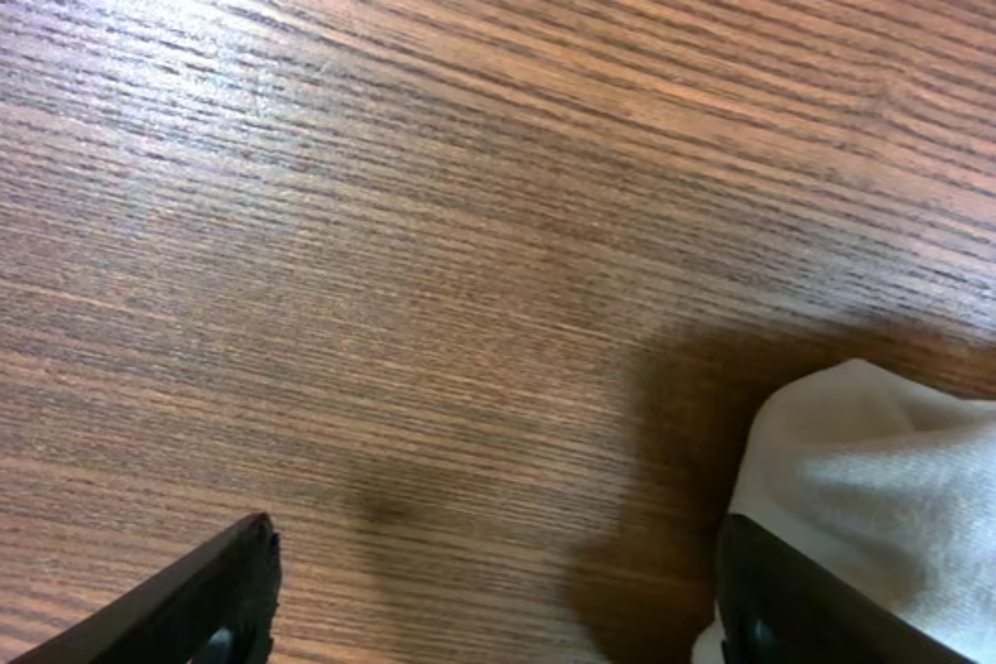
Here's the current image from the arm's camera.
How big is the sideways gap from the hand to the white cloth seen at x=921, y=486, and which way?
The sideways correction needed to align the end effector with the white cloth seen at x=921, y=486 is 7.4 centimetres right.

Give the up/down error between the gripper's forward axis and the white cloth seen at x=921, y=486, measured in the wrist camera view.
To line the gripper up with the white cloth seen at x=921, y=486 in its own frame, it must move 0.3 centimetres up.

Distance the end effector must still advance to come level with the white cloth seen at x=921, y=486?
To be level with the white cloth seen at x=921, y=486, the gripper must still advance 1.1 centimetres.

